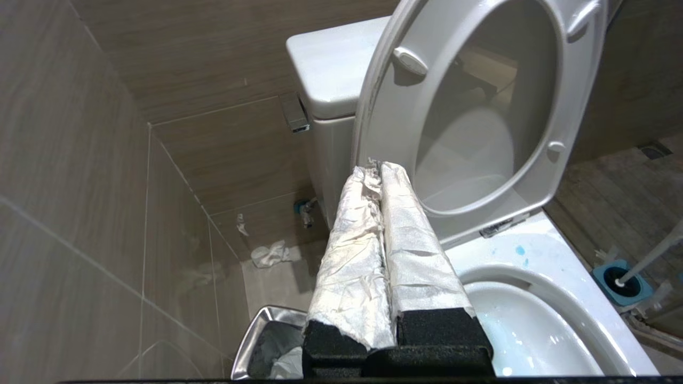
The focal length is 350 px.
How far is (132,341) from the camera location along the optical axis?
0.397 metres

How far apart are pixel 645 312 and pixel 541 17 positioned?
2.894 feet

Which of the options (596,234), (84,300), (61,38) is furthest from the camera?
(596,234)

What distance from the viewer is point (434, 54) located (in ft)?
1.205

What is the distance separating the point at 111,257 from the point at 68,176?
104 mm

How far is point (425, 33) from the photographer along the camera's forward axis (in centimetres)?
35.1

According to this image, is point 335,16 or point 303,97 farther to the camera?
point 335,16

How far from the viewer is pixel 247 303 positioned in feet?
3.449

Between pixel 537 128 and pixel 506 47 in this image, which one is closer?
pixel 506 47

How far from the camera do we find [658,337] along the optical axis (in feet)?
2.910

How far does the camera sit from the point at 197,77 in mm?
625

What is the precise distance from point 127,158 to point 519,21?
1.860 feet

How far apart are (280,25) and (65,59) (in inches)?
12.80

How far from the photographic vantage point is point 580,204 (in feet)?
3.356

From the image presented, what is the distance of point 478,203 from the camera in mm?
588

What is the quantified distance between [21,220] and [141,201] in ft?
0.850

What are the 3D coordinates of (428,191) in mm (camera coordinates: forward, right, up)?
(543, 137, 9)

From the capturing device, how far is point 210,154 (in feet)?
2.487

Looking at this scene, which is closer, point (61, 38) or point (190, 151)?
point (61, 38)

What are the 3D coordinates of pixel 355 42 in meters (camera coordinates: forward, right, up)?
(0.506, 0.019, 0.228)

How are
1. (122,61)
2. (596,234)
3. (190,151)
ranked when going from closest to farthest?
1. (122,61)
2. (190,151)
3. (596,234)

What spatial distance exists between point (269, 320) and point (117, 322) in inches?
14.90

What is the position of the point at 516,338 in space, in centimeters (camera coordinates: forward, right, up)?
(51.8, 26.5, -21.6)
